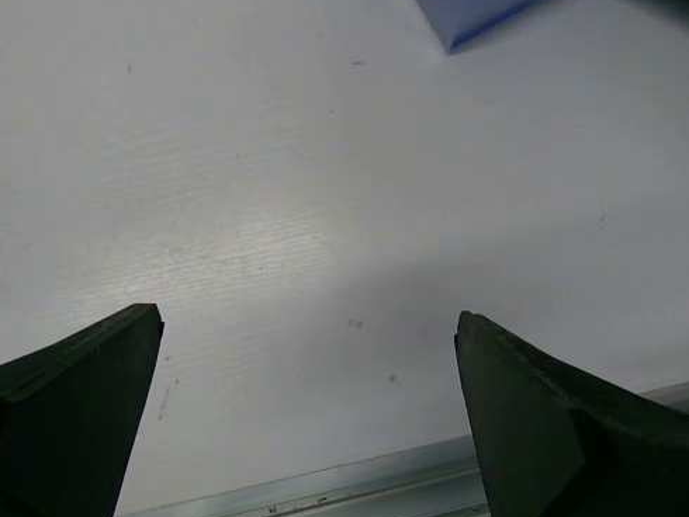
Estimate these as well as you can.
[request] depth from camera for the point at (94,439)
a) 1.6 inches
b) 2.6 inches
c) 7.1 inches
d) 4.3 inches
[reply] d) 4.3 inches
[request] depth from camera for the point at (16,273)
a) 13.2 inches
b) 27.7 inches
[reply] a) 13.2 inches
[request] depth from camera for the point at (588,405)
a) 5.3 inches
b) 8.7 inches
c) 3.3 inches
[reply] c) 3.3 inches
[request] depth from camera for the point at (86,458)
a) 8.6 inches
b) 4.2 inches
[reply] b) 4.2 inches
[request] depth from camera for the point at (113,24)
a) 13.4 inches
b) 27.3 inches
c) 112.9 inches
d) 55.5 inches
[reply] a) 13.4 inches
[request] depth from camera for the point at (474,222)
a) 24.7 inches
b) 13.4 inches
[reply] b) 13.4 inches
